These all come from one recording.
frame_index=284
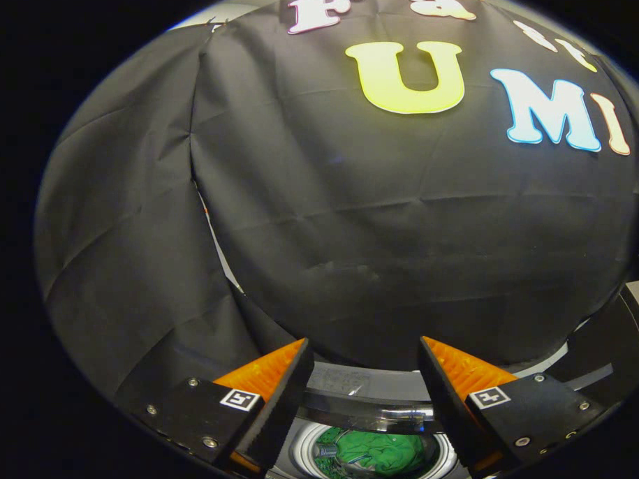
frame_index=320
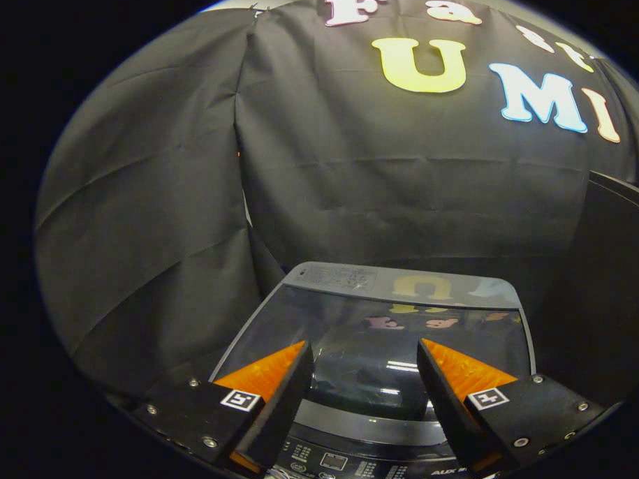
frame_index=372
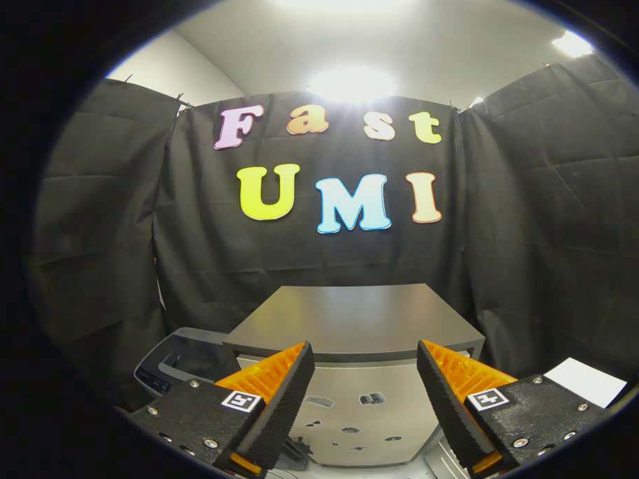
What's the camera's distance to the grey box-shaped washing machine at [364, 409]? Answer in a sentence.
It's 0.280 metres away.
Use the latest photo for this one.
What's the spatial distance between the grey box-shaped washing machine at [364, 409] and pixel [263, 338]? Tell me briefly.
About 0.220 metres apart.
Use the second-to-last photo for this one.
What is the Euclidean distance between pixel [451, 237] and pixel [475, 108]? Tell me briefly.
Roughly 0.534 metres.
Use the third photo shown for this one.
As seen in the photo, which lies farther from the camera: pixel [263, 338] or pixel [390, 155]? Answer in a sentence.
Pixel [390, 155] is deeper.
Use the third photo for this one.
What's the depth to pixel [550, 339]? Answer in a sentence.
That's 0.434 metres.
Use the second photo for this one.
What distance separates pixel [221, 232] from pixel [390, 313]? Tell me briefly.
Just about 0.567 metres.
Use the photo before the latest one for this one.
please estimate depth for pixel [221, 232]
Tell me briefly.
Approximately 0.657 metres.
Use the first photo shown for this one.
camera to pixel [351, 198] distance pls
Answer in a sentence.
The depth is 0.593 metres.
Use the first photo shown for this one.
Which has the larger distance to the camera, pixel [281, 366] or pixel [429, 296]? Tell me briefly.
Pixel [429, 296], by depth.
